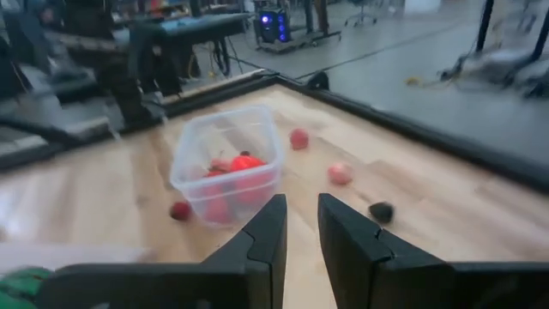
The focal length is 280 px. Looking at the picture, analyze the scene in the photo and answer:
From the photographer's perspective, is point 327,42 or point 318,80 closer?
point 318,80

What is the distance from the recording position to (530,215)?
0.283 m

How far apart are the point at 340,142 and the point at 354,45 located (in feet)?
13.854

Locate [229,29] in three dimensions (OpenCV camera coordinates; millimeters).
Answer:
(-182, -501, 1105)

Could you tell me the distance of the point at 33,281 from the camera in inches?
9.45

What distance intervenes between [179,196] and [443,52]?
3.919 m

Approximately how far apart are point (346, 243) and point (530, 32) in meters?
4.487

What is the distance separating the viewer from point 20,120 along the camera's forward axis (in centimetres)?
53.0

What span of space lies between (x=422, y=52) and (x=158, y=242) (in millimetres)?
4007

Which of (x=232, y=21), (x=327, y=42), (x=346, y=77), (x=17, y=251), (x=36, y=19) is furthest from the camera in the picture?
(x=327, y=42)

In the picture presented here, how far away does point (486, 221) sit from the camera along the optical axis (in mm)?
285

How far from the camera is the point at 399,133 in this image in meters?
0.450

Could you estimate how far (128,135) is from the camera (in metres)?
0.619

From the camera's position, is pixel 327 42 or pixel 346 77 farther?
pixel 327 42

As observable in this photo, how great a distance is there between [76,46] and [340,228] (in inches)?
15.85

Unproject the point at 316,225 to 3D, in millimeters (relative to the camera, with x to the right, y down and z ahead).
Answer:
(47, 79, 318)

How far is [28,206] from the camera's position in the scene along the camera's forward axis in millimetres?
443

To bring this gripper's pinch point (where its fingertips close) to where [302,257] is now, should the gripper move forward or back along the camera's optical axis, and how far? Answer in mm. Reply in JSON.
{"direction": "forward", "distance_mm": 176}

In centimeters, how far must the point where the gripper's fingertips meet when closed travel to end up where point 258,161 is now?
24.2

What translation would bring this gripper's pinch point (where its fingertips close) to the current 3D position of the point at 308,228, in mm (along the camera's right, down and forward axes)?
(27, 64, 207)

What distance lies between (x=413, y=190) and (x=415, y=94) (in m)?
2.559

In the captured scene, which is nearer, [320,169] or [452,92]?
[320,169]

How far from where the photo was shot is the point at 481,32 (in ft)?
8.970

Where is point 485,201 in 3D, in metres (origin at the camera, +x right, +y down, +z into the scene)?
(0.234, 0.051, 0.308)

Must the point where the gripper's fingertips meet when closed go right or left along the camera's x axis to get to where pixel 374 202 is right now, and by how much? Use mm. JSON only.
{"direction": "right", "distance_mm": 108}

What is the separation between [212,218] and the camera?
1.054 ft

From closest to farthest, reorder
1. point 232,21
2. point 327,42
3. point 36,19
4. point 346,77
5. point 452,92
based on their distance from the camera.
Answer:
point 36,19 → point 232,21 → point 452,92 → point 346,77 → point 327,42
